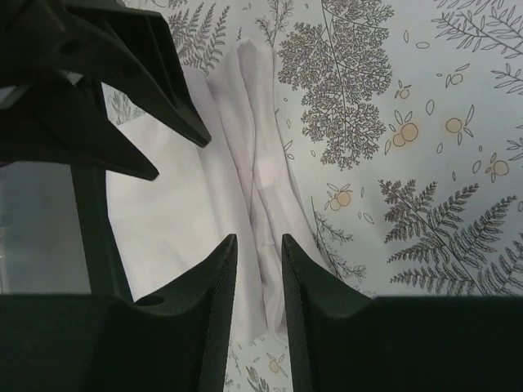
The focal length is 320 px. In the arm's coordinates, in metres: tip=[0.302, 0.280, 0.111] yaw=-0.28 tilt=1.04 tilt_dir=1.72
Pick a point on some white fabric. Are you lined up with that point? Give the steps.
White fabric: at (218, 189)
Where the gripper would land, going straight down: (339, 230)
Error right in the image ~ -0.089 m
Error up in the image ~ 0.031 m
Image right, in the arm's axes = (cos(yaw), sin(yaw)) = (cos(-0.28), sin(-0.28)) = (0.961, -0.276)
Image up, in the arm's axes = (-sin(yaw), cos(yaw)) = (0.276, 0.961)
Move = error right * image right + error up * image up = -0.089 * (0.961, -0.276) + 0.031 * (0.276, 0.961) = (-0.077, 0.054) m
Target = tip + move = (0.302, 0.280) + (-0.077, 0.054) = (0.225, 0.334) m
Length of the move = sqrt((-0.077)**2 + 0.054**2) = 0.094 m
Lined up (within 0.02 m)? 0.094 >= 0.02, so no
